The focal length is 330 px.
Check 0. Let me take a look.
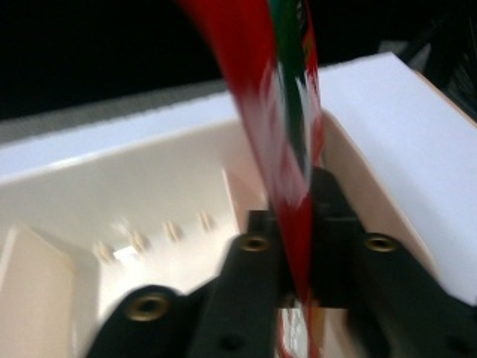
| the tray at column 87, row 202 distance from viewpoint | 20.9cm |
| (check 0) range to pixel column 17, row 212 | 20.0cm |
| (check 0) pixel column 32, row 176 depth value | 18.7cm |
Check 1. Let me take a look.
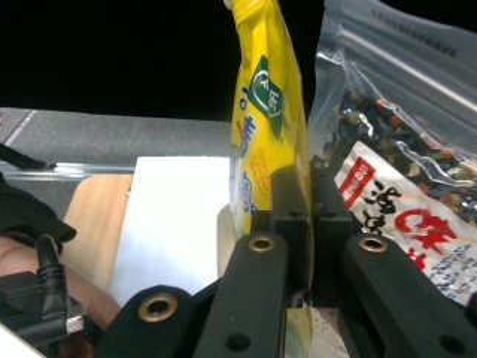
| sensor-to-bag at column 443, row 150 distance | 14.6cm |
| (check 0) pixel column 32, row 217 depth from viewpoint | 20.6cm |
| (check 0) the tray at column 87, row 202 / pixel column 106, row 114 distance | 134.3cm |
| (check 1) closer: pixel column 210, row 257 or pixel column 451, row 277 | Pixel column 451, row 277 |
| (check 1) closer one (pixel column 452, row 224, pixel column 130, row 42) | Pixel column 452, row 224 |
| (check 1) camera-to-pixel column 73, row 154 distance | 138.2cm |
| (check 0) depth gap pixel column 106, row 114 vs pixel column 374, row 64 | 107.0cm |
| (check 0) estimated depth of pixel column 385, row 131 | 29.4cm |
